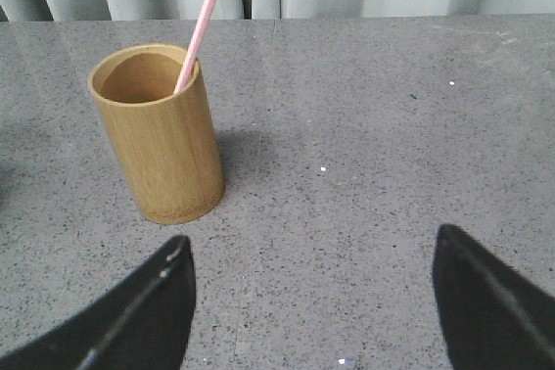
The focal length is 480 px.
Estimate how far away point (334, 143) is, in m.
0.48
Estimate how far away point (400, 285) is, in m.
0.36
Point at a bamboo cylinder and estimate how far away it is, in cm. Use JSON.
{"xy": [160, 131], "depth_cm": 33.9}
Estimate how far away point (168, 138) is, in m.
0.35
